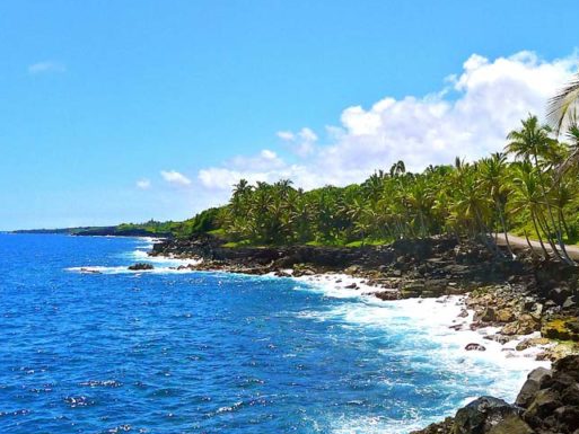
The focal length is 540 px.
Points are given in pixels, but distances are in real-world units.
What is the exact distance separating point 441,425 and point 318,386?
9.30 meters

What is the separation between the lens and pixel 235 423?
65.3 feet

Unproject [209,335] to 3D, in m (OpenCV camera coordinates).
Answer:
(-5.53, 8.31, 38.84)

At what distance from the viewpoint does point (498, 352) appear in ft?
86.7

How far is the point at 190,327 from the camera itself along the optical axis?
4245 centimetres

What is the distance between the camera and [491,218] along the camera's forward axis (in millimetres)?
58989

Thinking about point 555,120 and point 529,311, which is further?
point 529,311

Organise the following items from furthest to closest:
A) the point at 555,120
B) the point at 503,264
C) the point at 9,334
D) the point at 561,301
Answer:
1. the point at 503,264
2. the point at 9,334
3. the point at 561,301
4. the point at 555,120

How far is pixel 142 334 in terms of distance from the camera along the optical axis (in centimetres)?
4026

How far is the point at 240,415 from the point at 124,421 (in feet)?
14.1

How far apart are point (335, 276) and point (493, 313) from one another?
129ft

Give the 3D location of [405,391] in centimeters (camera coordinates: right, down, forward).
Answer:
(476, 716, 2188)

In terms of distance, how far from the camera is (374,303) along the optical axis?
4786cm

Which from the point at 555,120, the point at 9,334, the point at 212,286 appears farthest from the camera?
the point at 212,286

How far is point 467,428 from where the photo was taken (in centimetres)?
1298

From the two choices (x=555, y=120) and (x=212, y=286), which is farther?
(x=212, y=286)

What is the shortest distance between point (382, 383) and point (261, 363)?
8038 mm

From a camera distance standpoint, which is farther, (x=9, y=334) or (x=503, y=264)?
(x=503, y=264)

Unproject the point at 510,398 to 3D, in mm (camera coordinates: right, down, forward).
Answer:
(8200, 6746, 19478)

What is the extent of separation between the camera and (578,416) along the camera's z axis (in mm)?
12022

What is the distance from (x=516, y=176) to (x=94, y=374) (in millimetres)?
34100

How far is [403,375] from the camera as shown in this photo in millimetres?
24107

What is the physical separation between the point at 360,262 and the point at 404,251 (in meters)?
9.31
